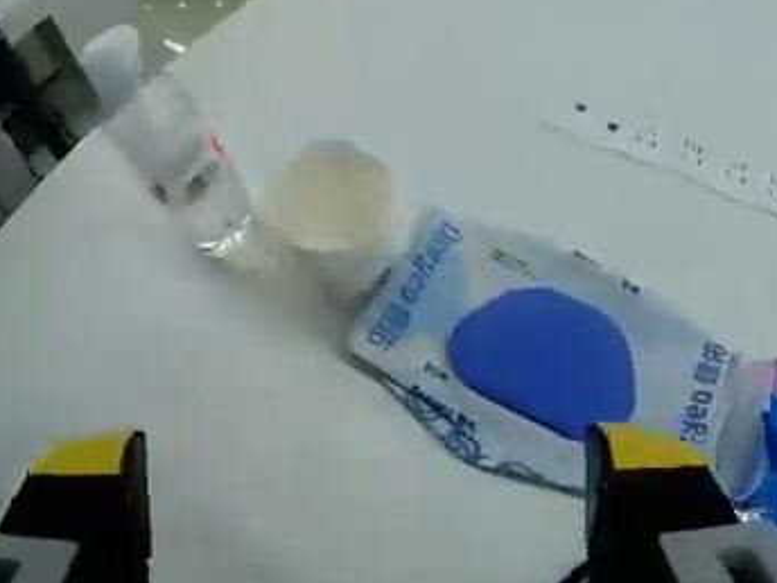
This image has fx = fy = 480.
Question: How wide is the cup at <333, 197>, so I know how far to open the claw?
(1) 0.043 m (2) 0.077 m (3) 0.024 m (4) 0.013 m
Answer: (2)

